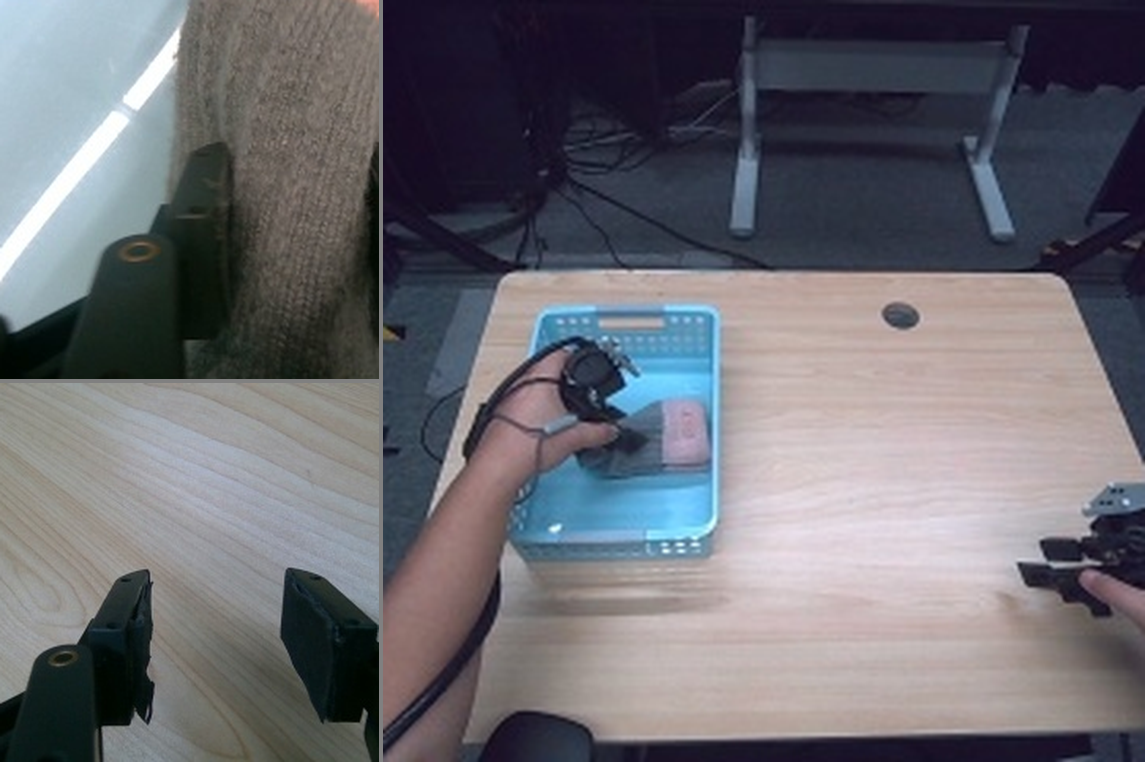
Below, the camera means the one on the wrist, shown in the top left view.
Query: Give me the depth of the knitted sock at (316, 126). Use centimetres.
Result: Approx. 9.1 cm.
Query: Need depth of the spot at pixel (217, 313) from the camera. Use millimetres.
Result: Approx. 83 mm.
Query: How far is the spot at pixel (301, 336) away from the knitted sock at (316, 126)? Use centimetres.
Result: Approx. 4.2 cm.
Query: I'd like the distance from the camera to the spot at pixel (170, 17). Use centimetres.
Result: Approx. 15.6 cm.
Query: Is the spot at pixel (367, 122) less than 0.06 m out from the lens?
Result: No.
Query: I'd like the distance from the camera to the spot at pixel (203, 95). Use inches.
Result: Approx. 4.7 in.
